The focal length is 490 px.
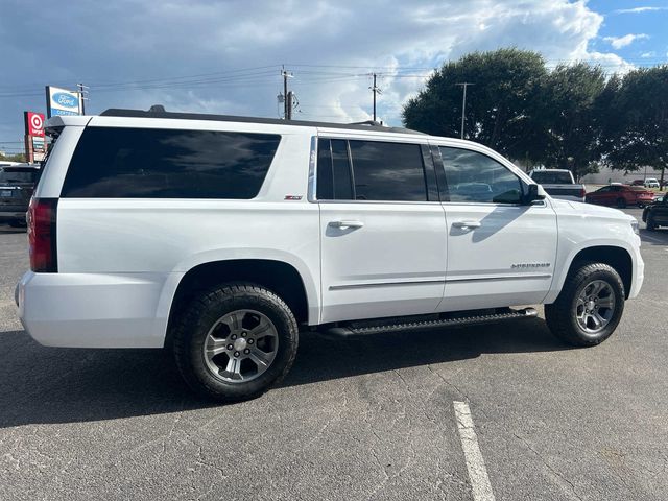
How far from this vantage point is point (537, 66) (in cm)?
3809

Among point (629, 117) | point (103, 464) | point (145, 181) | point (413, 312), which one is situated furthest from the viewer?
point (629, 117)

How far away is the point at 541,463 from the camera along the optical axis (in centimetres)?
282

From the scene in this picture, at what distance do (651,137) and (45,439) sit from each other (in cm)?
4293

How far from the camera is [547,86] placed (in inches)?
1479

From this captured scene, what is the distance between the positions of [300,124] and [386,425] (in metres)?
2.29

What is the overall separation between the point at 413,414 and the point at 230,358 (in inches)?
53.6

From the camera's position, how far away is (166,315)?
10.8 ft

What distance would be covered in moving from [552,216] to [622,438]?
2.05 metres

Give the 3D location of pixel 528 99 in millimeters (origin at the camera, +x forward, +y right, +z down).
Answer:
(38188, 15188, -11768)

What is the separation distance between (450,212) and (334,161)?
1.06 m

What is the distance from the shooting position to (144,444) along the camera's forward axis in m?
2.99

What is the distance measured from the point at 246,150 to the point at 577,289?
3.32m

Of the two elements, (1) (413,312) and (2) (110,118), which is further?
(1) (413,312)

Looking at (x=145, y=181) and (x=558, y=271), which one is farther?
(x=558, y=271)

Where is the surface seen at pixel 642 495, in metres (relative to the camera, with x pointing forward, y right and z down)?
(2.56, 1.61, 1.28)

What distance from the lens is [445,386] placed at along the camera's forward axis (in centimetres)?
386

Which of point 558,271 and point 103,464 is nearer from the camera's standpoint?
point 103,464

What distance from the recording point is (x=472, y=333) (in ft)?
17.3

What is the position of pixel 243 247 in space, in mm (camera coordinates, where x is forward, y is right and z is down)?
(3389, -625, -18)

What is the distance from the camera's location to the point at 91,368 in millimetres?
4129

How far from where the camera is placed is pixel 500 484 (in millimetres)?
2629

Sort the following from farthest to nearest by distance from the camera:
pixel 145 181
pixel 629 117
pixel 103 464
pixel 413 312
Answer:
pixel 629 117 → pixel 413 312 → pixel 145 181 → pixel 103 464
